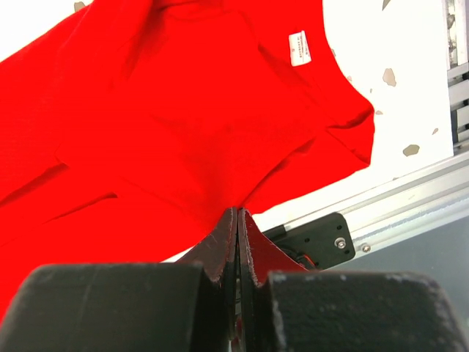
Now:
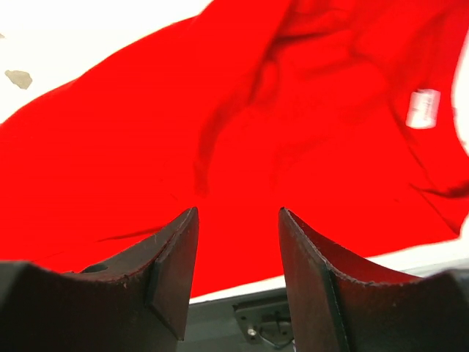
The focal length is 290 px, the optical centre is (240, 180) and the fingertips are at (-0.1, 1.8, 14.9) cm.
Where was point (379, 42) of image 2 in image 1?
out of view
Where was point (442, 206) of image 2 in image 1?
[346, 137]
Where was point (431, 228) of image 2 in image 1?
[345, 161]
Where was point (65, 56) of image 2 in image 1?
out of view
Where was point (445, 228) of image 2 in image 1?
[354, 159]
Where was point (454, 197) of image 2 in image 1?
[352, 127]
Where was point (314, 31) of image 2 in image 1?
out of view
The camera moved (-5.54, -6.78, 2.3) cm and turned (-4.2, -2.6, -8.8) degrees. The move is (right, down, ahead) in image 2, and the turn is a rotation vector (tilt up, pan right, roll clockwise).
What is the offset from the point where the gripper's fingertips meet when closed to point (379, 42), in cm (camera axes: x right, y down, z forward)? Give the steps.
Same point in image 1: out of view, so can't triangulate
Depth by eye ≈ 19.6 cm
Right of the camera ≈ 9.5 cm
Down from the camera ≈ -9.5 cm
From the fingertips = (right, down, depth) - fingertips = (9.5, -9.5, 19.6) - (-0.1, 1.8, 14.9) = (9.6, -11.3, 4.7) cm
Between the fingers? no
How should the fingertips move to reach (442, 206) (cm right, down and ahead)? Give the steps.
Same point in image 1: (346, 137)
Lens distortion: small
Without the rotation = (346, 137) rotated by (4.2, 2.6, 8.8) degrees = (370, 132)
Parallax in y = 132 - 206 = -74 px
Pixels from centre = 132 - 180 = -48 px
Depth = (focal length × move down - pixels from centre × move ahead) / parallax = (290 × (-6.78) - (-48) × 2.3) / (-74) = (-1966.2 - (-110.4)) / (-74) = -1855.8 / (-74) = 25.1 cm
Right of the camera ≈ 17.8 cm
Down from the camera ≈ 2.3 cm
From the fingertips = (right, down, depth) - fingertips = (17.8, 2.3, 25.1) - (-0.1, 1.8, 14.9) = (17.9, 0.5, 10.2) cm
Between the fingers? no
